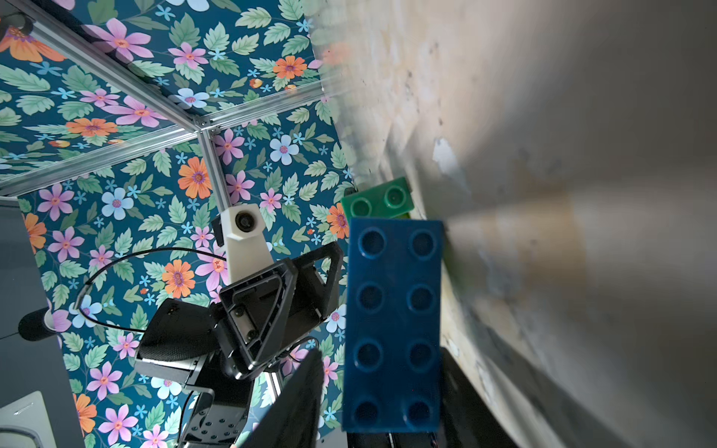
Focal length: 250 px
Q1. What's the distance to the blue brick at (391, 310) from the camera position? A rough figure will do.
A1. Approximately 8 cm.

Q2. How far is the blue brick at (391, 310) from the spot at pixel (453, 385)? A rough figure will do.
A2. Approximately 3 cm.

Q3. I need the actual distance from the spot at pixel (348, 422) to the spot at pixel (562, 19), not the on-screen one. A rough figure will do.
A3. Approximately 10 cm.

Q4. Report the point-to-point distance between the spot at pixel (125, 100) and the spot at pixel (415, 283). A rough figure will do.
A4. Approximately 82 cm.

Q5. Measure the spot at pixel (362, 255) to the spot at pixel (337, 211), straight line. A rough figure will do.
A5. Approximately 72 cm.

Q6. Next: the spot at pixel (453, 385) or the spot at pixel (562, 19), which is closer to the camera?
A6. The spot at pixel (562, 19).

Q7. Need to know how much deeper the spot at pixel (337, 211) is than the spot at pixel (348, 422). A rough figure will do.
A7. Approximately 72 cm.

